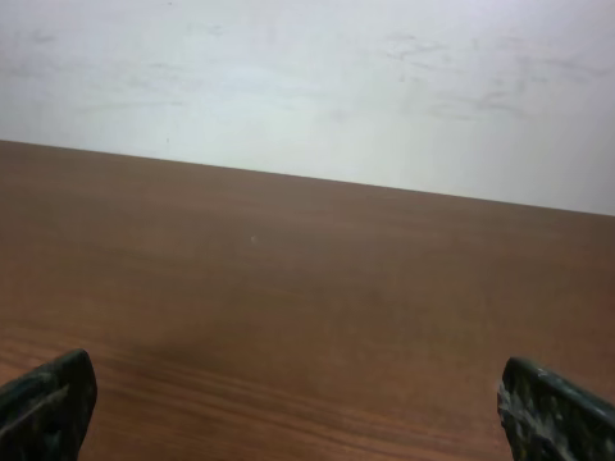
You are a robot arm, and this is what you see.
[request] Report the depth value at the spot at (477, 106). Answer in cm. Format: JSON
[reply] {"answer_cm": 54.7}
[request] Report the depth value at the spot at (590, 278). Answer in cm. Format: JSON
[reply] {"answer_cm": 44.6}
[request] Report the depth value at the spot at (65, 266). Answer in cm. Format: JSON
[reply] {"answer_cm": 41.2}
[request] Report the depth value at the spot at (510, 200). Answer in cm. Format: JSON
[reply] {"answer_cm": 59.9}
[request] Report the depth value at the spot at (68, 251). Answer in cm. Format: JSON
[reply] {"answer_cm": 43.7}
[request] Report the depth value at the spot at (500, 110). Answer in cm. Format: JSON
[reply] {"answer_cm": 54.4}
